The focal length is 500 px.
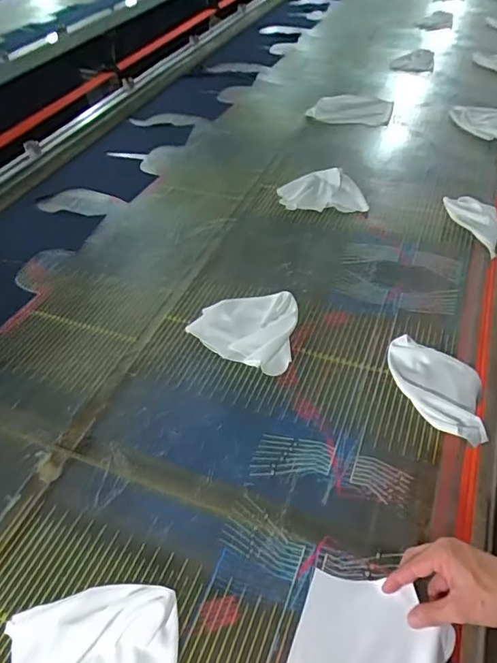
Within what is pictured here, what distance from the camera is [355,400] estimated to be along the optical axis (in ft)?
2.485

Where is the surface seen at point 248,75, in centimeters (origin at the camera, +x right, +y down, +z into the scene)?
(0.1, -82.4, 159.7)

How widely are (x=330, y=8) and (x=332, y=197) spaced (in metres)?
1.682

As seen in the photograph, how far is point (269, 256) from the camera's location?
1001mm

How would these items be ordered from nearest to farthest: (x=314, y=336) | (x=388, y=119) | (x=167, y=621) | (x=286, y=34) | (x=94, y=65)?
1. (x=167, y=621)
2. (x=314, y=336)
3. (x=388, y=119)
4. (x=286, y=34)
5. (x=94, y=65)

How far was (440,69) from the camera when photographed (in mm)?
1894

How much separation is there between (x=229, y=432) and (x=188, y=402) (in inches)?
3.31

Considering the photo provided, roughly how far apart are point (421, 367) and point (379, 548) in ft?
0.940

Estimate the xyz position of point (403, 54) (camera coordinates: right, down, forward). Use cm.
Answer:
(60.6, -108.5, 193.7)

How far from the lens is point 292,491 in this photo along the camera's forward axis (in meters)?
0.657

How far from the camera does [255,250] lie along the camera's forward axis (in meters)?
1.003

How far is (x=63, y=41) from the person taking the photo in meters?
2.229

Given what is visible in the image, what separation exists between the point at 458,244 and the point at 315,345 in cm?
43.2

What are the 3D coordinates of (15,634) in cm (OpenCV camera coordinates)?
(-26.1, 34.0, 55.5)

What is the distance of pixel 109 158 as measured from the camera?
141.8 cm

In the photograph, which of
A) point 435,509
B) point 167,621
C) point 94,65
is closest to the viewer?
point 167,621

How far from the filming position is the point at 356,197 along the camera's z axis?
114.4 cm

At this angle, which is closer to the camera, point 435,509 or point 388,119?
point 435,509

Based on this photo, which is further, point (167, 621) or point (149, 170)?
point (149, 170)

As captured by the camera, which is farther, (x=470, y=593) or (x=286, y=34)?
(x=286, y=34)

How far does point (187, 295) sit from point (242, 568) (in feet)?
1.627

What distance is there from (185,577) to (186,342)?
1.276 feet

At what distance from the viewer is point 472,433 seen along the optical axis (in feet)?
2.304
